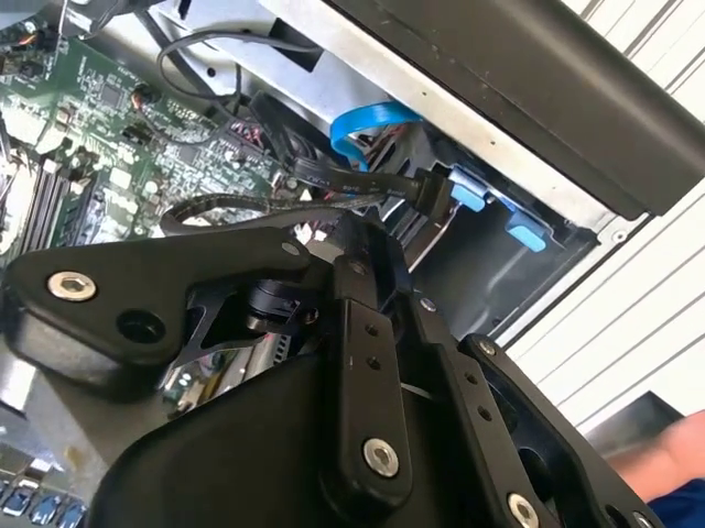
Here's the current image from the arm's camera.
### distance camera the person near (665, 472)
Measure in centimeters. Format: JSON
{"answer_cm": 57.8}

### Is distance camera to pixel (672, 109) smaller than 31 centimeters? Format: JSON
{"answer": true}

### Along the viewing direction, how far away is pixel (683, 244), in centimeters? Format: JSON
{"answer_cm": 34.1}

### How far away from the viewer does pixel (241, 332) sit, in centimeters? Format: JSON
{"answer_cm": 10.6}

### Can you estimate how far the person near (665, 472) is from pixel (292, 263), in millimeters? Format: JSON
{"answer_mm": 702}

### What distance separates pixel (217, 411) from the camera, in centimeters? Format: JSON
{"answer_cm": 6.9}

